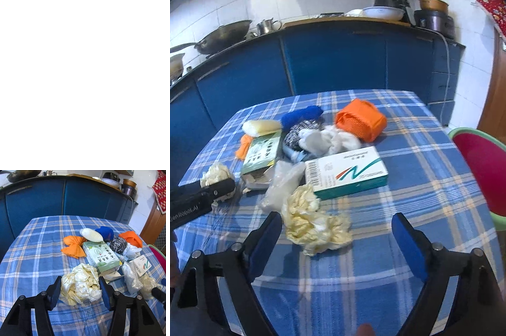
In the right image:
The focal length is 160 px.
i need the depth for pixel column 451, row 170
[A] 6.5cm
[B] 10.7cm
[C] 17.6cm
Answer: [C] 17.6cm
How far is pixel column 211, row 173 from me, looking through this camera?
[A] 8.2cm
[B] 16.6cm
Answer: [B] 16.6cm
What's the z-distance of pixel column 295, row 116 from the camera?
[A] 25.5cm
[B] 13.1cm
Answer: [A] 25.5cm
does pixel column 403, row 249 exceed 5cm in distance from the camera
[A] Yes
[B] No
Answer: [A] Yes
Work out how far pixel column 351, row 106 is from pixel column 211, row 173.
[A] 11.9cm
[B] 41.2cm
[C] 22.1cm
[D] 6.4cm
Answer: [C] 22.1cm
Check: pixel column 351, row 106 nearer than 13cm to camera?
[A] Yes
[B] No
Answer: [B] No
